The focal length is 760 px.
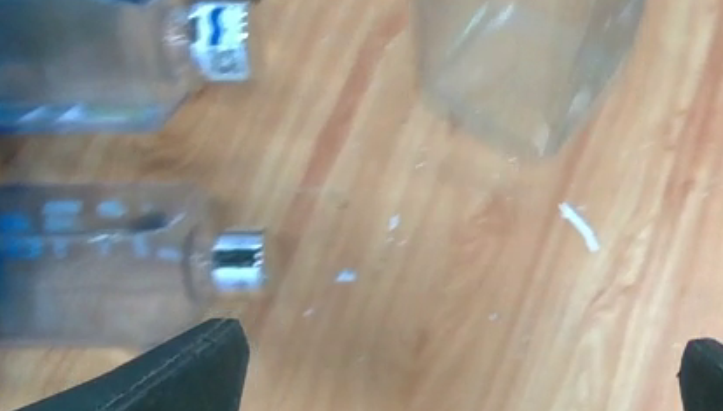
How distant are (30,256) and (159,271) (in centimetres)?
6.1

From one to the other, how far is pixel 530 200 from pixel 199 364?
1.083 feet

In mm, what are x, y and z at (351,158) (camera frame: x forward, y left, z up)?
(454, 4, 27)

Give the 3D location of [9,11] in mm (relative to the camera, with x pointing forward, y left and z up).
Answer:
(301, 128, 71)

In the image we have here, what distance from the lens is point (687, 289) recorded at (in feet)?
1.32

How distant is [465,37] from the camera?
18.65 inches

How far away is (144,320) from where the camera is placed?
355 mm

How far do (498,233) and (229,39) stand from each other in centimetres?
19.4

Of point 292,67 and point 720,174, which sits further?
point 292,67

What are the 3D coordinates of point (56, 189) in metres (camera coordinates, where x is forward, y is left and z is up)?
(0.393, 0.147, 0.007)

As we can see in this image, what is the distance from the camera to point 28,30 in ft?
0.99

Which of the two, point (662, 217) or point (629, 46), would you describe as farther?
point (629, 46)

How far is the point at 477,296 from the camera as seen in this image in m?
0.42

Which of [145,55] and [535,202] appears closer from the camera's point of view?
[145,55]

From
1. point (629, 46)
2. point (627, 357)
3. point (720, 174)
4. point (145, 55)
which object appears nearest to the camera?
point (145, 55)

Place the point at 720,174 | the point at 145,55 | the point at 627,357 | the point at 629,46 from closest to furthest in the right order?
the point at 145,55 < the point at 627,357 < the point at 720,174 < the point at 629,46

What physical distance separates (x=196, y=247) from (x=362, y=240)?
10.9 centimetres

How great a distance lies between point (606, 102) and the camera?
0.45m

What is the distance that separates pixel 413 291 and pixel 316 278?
55mm

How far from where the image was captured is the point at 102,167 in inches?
18.54

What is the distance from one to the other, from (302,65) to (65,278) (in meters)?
0.19

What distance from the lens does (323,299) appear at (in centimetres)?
42.7

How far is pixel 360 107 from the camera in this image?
0.47 m
